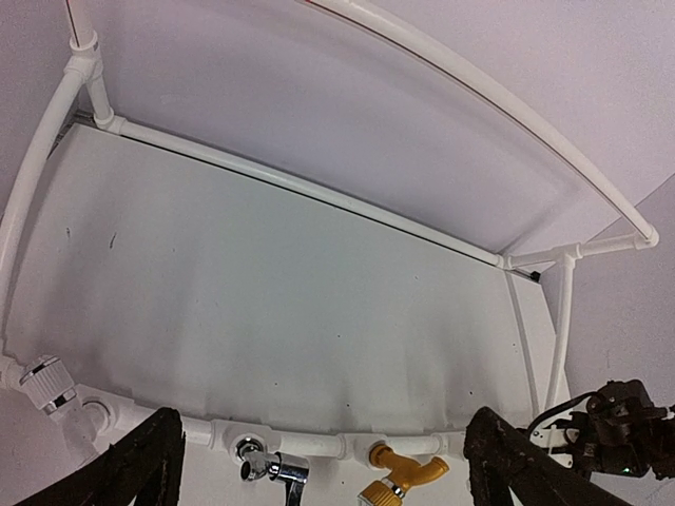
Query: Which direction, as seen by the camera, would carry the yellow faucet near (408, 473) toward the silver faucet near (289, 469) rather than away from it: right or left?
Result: left
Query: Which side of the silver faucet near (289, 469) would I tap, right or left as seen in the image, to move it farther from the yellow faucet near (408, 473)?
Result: right
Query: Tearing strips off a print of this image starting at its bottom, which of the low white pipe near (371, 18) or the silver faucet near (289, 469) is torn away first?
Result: the silver faucet
